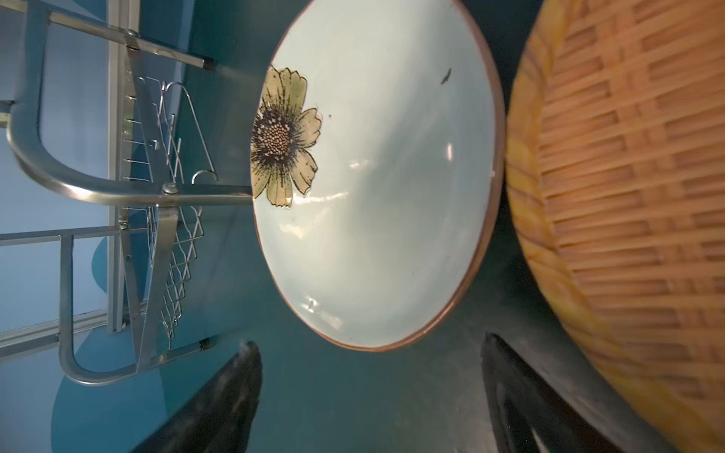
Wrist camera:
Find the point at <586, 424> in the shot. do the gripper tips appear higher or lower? higher
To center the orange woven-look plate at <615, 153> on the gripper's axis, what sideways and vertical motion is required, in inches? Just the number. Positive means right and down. (+3.0, -2.7)
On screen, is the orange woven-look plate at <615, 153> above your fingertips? yes
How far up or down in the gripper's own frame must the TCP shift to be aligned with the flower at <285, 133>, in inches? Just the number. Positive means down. -2.0
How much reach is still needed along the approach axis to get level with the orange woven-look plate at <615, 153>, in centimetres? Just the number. 1.6
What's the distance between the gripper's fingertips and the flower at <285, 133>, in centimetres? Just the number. 16.8
